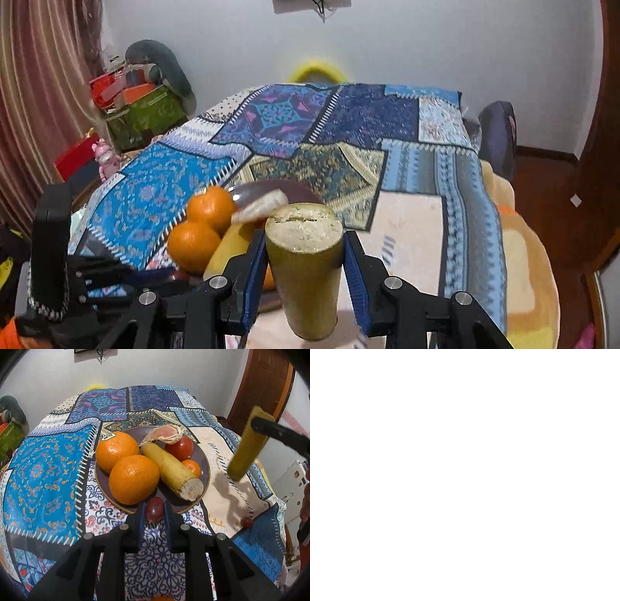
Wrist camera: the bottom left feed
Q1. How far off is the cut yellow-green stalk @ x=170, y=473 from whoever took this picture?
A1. 141 millimetres, roughly.

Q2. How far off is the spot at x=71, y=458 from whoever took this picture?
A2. 194 millimetres, roughly.

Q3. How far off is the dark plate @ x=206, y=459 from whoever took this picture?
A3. 206 millimetres, roughly.

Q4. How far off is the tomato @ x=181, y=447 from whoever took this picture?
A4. 181 millimetres, roughly.

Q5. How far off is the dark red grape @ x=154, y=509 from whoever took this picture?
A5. 123 millimetres, roughly.

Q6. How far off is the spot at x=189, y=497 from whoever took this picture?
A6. 138 millimetres, roughly.

